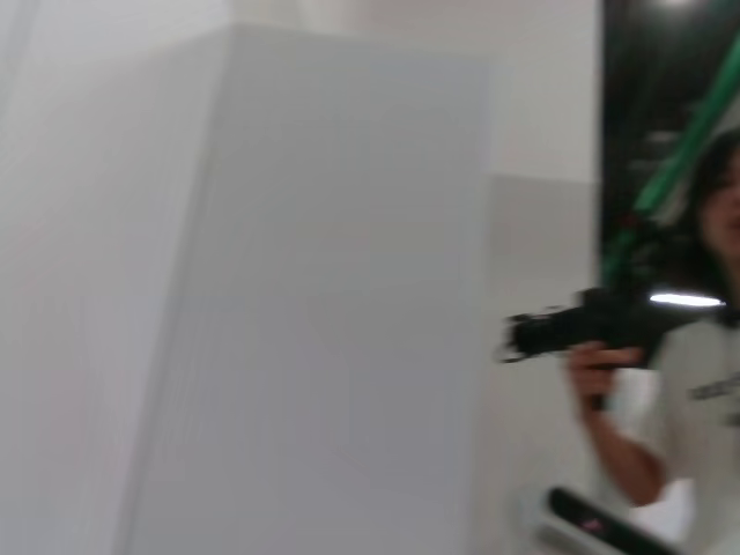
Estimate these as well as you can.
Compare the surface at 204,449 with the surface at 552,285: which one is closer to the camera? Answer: surface at 204,449
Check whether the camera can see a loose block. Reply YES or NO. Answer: NO
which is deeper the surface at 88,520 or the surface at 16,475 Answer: surface at 88,520
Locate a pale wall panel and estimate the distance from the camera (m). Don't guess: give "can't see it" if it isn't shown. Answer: 302,301, 0.86 m
